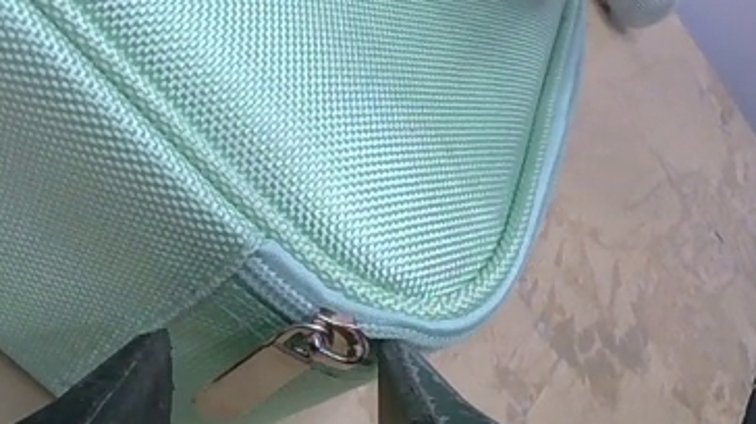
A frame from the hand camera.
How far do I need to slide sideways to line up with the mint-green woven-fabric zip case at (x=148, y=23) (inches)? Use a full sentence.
The horizontal offset in the image from the tool tip to the mint-green woven-fabric zip case at (x=148, y=23) is 0.8 in left.
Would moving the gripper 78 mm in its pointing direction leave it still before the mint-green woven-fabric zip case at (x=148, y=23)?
No
